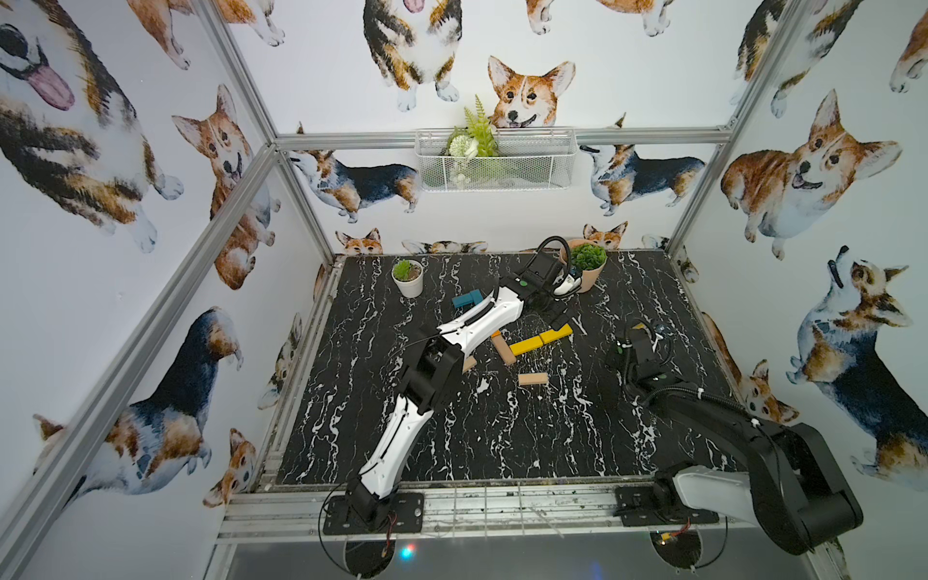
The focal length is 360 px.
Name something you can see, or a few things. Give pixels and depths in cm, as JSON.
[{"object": "small green plant", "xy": [402, 268], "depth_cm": 105.3}, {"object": "white small plant pot", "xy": [408, 276], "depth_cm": 106.7}]
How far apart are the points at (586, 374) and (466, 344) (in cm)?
49.0
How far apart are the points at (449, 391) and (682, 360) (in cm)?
71.1
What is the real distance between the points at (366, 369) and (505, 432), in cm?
40.3
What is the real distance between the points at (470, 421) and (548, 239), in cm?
47.6
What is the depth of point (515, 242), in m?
1.258
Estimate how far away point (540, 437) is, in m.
0.854
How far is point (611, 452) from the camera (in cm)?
83.4
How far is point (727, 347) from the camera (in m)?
1.025
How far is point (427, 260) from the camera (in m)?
1.230
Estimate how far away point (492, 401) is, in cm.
91.1
